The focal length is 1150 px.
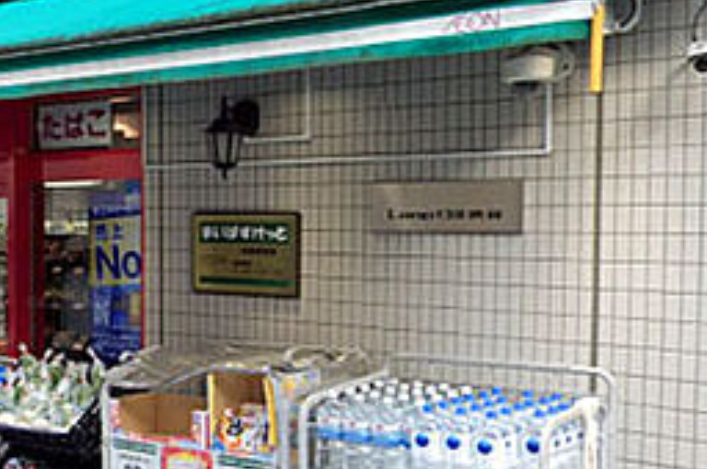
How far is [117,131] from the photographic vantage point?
6.90 meters

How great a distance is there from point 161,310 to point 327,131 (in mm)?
1526

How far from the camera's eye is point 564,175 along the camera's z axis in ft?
17.5

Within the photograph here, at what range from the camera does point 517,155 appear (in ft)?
17.8

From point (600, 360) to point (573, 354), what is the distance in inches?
4.9

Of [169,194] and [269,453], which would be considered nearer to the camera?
[269,453]

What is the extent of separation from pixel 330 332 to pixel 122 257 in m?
1.60

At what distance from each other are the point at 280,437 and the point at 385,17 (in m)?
1.90

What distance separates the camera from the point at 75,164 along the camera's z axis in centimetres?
705

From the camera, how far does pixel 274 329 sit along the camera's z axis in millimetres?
6232

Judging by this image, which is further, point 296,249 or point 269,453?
point 296,249

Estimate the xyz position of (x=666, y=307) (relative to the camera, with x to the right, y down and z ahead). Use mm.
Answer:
(1283, 309, 5095)

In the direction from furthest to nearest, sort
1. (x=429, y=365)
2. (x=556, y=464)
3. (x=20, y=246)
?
(x=20, y=246) → (x=429, y=365) → (x=556, y=464)

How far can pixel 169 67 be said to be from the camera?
4.73 m

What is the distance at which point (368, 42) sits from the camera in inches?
168

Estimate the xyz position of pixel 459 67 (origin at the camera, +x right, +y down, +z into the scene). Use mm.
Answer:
(483, -784, 5614)

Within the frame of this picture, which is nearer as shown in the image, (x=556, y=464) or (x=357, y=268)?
(x=556, y=464)

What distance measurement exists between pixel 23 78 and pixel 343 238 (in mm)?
1810

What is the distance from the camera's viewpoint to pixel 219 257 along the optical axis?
20.9 ft

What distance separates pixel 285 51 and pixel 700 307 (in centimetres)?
202

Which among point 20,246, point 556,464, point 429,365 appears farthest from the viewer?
point 20,246

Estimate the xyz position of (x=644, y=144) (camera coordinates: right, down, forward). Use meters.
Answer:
(1.20, -0.37, 5.13)

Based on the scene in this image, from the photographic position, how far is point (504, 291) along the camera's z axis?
5.48m
